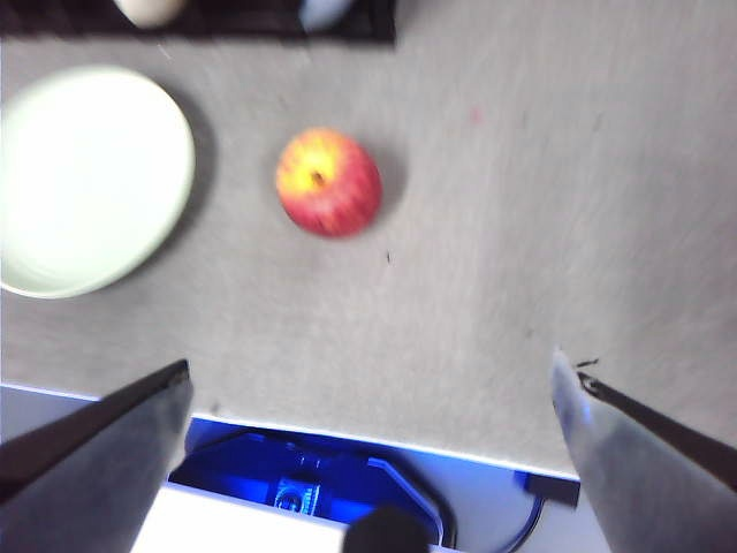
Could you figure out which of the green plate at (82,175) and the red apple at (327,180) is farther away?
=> green plate
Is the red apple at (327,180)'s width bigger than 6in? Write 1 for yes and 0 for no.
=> 0
